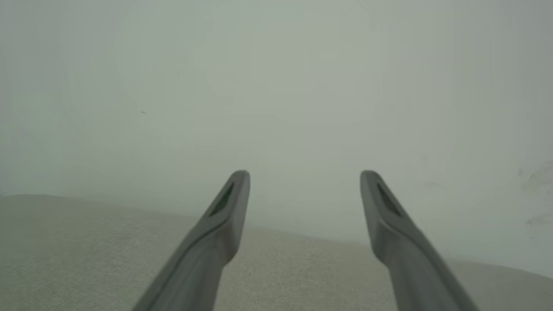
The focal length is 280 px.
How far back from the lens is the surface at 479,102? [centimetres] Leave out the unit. 47.3
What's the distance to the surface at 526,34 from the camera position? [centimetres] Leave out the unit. 42.9
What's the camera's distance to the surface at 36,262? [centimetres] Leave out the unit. 38.4
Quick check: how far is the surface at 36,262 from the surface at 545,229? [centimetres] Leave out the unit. 85.1
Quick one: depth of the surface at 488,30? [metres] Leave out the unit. 0.446
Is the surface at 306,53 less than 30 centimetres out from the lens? No.
